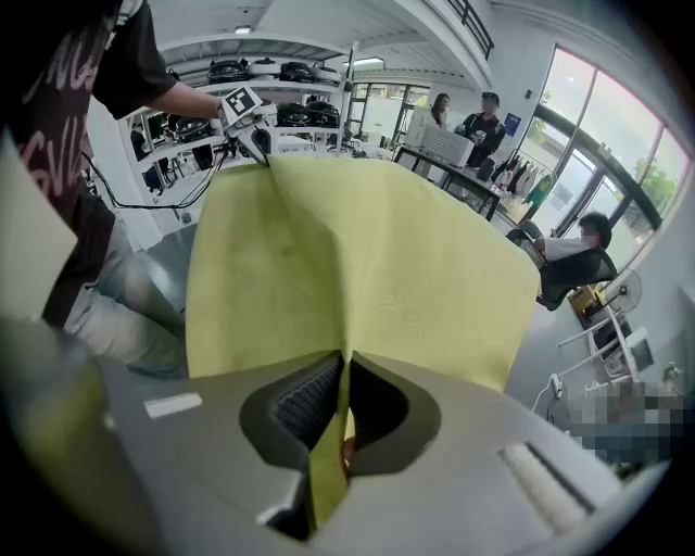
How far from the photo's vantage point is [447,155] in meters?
1.125

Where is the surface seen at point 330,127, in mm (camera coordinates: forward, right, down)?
(1375, -185, -1476)

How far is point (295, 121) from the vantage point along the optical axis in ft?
3.850

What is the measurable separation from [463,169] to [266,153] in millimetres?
1640

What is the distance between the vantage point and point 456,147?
1.041 metres

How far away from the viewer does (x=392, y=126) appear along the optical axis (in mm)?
3834

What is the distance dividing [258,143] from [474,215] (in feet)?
1.937

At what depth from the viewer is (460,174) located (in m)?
1.069

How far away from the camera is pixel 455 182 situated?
1500 millimetres

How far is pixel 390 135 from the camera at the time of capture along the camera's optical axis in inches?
159.15

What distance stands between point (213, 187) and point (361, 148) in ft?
19.010

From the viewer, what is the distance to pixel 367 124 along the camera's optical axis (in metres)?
4.370

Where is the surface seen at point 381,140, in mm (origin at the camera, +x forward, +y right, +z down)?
(4249, 1017, -4015)

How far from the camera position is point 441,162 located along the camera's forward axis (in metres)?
1.153

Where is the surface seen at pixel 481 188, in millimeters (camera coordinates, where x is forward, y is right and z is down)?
(1008, 1047, -650)
